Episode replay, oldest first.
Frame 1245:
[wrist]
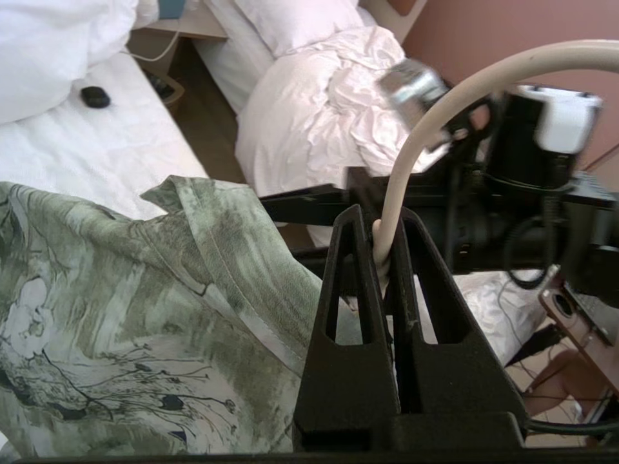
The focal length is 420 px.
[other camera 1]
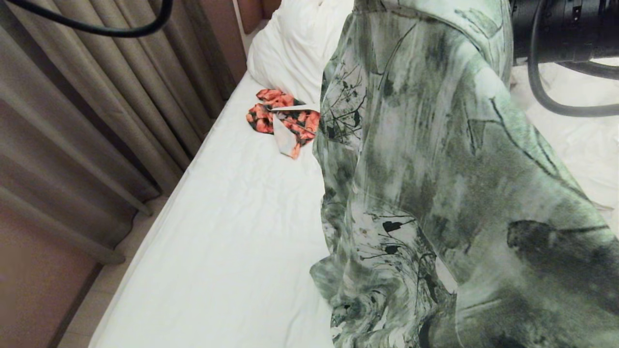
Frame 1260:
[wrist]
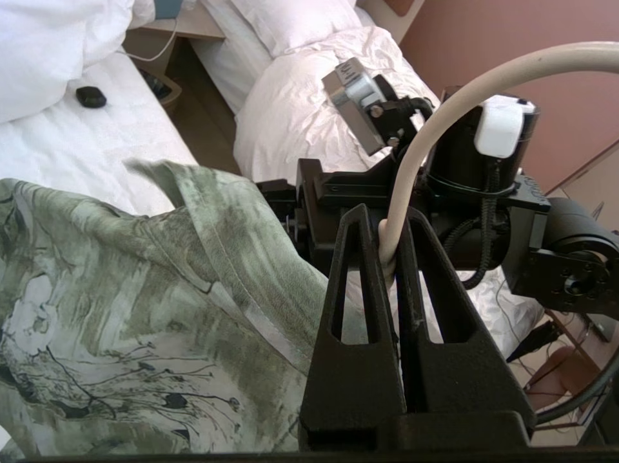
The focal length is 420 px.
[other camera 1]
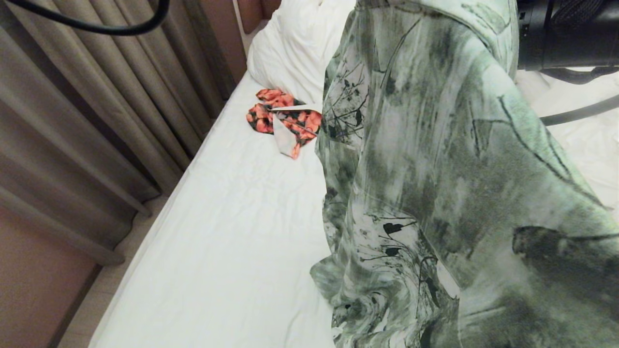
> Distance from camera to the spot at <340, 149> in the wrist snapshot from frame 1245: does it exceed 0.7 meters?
Yes.
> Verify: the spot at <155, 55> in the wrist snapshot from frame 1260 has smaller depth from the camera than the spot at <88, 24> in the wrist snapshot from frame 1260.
No.
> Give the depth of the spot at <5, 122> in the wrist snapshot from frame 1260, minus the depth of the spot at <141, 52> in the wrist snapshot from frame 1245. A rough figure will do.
-0.6 meters.
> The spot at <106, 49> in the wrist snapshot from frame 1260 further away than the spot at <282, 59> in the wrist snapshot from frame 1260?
No.
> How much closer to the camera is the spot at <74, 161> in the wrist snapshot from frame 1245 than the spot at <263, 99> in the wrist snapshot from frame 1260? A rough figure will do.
0.5 meters.
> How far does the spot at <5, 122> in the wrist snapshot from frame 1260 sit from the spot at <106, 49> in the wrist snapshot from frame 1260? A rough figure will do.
0.3 meters.
